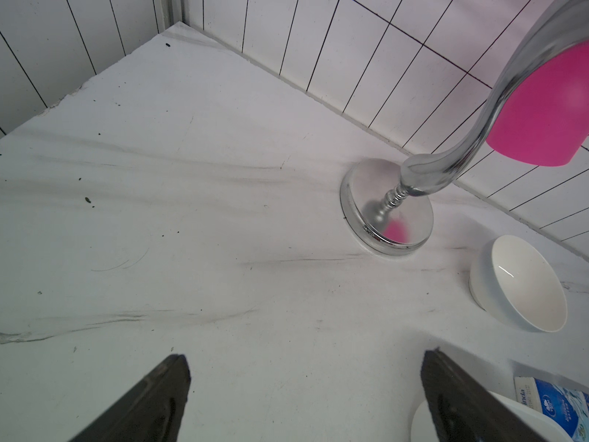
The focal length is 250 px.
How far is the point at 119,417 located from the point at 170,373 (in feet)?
0.071

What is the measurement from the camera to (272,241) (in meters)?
0.295

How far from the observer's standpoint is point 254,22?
403 millimetres

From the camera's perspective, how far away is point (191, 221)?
0.275 meters

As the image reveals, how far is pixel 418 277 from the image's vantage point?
0.341 meters

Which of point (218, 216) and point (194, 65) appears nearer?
point (218, 216)

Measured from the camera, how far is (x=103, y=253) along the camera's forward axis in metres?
0.234

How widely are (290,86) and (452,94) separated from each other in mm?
260

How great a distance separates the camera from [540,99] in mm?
230

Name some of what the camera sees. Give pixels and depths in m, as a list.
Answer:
- chrome hook stand [387,214]: 0.344 m
- small white bowl [522,286]: 0.358 m

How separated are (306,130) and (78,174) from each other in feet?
0.973

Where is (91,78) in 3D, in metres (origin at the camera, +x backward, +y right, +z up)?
(-0.314, -0.258, 0.169)

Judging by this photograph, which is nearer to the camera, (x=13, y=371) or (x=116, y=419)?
(x=116, y=419)

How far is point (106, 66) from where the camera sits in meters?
0.356

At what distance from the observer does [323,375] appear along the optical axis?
250 millimetres

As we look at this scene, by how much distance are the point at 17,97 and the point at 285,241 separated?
13.26 inches

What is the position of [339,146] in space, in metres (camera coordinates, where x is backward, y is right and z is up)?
(-0.404, 0.074, 0.113)

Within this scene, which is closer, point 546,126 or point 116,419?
point 116,419
